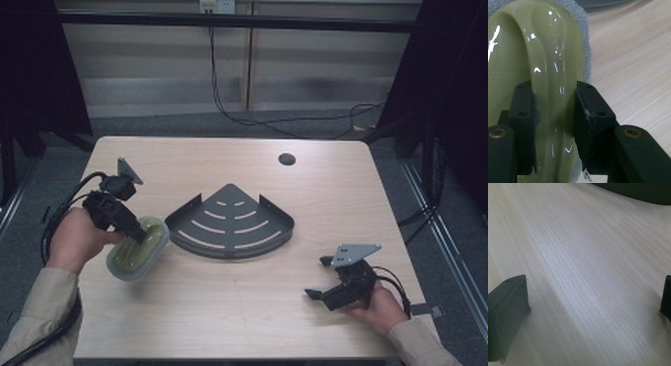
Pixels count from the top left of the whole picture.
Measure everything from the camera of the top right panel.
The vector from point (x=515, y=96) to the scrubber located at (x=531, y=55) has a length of 0.7 in.
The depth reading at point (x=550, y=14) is 3.7 in.
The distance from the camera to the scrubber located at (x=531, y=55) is 3.5 in.
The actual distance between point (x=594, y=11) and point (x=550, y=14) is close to 5.9 in.
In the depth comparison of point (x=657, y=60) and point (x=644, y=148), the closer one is point (x=644, y=148).
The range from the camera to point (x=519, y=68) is 3.9 in.
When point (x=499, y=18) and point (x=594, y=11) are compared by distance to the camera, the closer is point (x=499, y=18).
